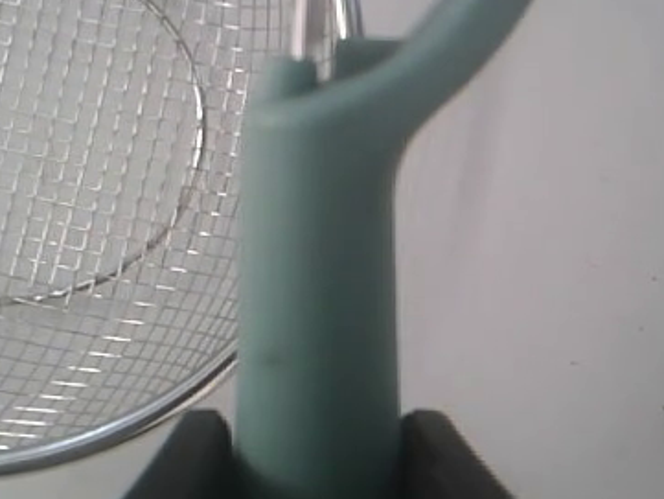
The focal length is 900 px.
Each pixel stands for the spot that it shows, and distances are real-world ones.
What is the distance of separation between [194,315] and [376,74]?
180mm

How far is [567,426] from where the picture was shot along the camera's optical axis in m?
0.272

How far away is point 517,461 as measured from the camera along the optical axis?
0.890 ft

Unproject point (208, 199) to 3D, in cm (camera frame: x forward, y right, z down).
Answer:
(27.6, -3.8, -1.5)

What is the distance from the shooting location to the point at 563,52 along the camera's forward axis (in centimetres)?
28.0

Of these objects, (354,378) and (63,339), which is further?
(63,339)

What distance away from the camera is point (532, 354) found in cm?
27.4

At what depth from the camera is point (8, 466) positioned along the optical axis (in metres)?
0.197

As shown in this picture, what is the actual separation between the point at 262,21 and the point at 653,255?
0.138 m

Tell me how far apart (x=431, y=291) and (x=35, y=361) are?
0.397 ft

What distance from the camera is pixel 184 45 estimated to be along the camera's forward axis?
0.278 m

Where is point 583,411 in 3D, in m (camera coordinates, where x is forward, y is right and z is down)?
(0.273, 0.075, 0.048)

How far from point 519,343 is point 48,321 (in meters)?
0.142

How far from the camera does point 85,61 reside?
0.910 feet

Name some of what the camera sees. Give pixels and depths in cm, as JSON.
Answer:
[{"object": "peeler", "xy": [317, 266], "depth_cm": 10.1}]

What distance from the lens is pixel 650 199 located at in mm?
278

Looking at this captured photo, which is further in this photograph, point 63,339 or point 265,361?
point 63,339
